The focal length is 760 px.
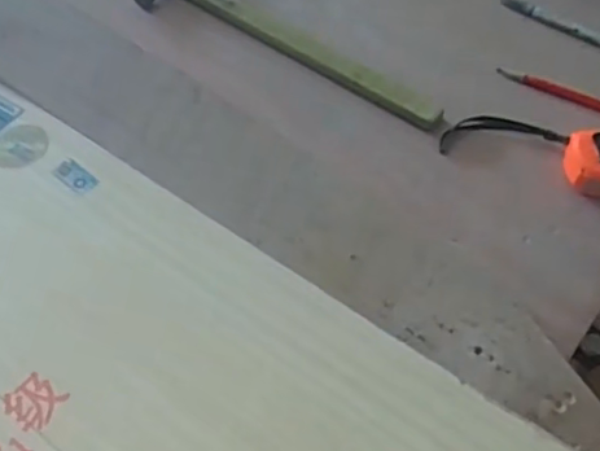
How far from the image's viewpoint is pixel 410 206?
715 mm

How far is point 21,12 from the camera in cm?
84.2

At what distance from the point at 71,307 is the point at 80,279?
0.027 metres

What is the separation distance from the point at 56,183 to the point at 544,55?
0.527 m

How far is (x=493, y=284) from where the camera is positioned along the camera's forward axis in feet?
2.187

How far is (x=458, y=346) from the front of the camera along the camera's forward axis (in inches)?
24.84

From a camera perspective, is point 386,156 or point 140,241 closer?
point 140,241

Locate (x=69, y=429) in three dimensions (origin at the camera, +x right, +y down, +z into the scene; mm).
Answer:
(-173, 153, 563)

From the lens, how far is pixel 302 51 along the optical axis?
2.695 ft

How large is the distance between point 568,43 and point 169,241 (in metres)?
0.492

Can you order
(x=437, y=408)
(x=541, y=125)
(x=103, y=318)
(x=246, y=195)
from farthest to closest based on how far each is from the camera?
1. (x=541, y=125)
2. (x=246, y=195)
3. (x=103, y=318)
4. (x=437, y=408)

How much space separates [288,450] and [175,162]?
308mm

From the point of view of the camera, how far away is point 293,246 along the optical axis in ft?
2.224

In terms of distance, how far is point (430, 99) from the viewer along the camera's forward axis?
789mm

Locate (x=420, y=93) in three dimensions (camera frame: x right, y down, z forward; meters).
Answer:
(0.124, -0.135, 0.790)

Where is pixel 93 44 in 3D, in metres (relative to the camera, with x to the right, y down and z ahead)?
(-0.223, -0.195, 0.817)

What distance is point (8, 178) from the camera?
28.23 inches

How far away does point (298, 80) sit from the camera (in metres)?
0.784

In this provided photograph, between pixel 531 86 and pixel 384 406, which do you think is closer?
pixel 384 406

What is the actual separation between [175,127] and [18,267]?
0.673 feet

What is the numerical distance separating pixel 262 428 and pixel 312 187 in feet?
0.808

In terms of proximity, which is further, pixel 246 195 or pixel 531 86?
pixel 531 86

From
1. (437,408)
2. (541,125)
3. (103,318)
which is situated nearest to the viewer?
(437,408)
